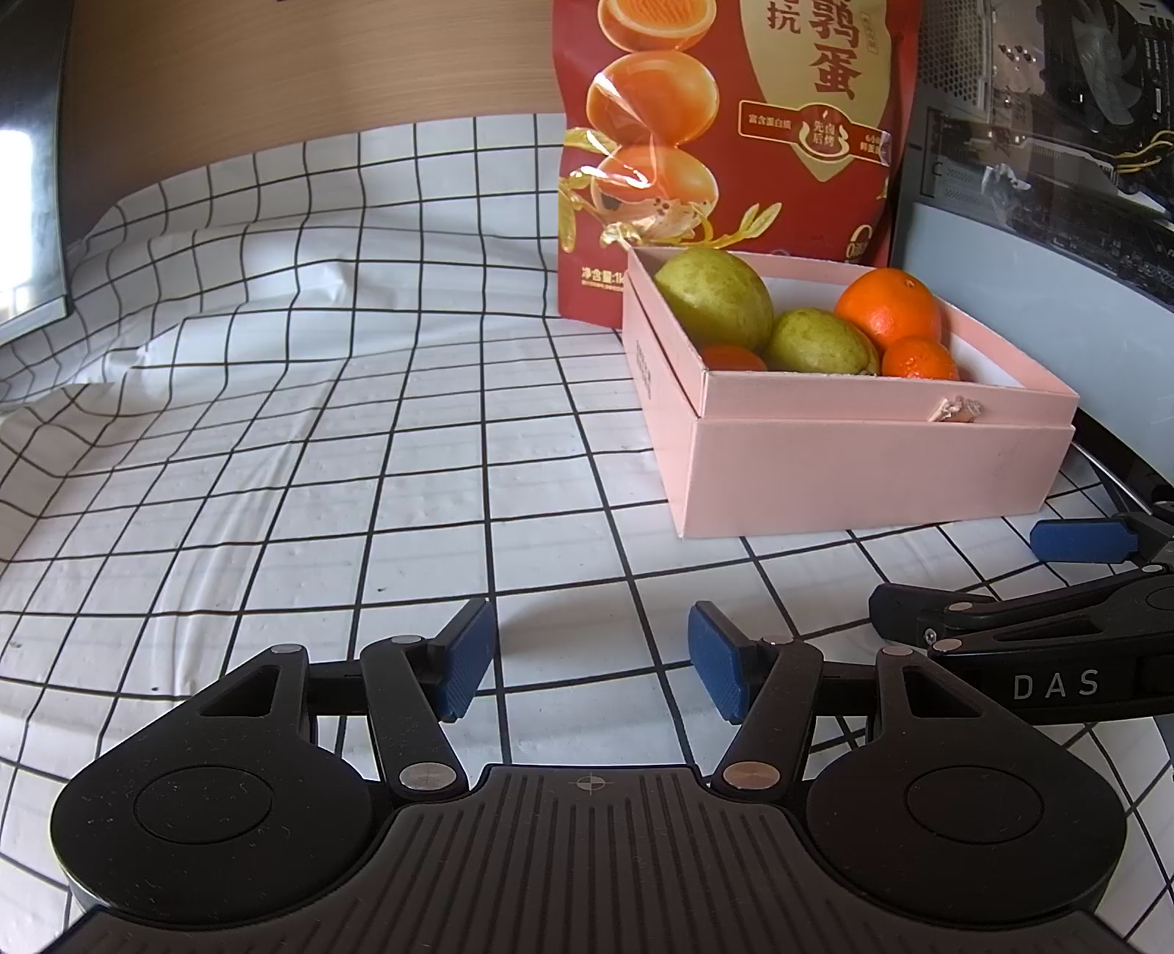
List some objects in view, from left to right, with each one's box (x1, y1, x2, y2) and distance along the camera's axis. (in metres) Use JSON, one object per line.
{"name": "red snack bag", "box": [553, 0, 920, 327], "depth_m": 0.285}
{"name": "orange fruit", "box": [586, 50, 718, 145], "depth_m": 0.283}
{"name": "orange fruit", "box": [592, 145, 718, 211], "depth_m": 0.317}
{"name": "orange fruit", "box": [598, 0, 716, 51], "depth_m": 0.261}
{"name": "pink box", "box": [623, 249, 1078, 537], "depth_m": 0.180}
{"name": "green pear", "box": [654, 248, 774, 352], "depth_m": 0.239}
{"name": "orange fruit", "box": [700, 344, 767, 371], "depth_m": 0.230}
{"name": "green pear", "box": [762, 307, 879, 375], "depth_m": 0.244}
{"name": "orange fruit", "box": [834, 268, 941, 352], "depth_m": 0.256}
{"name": "orange fruit", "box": [880, 337, 960, 381], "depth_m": 0.223}

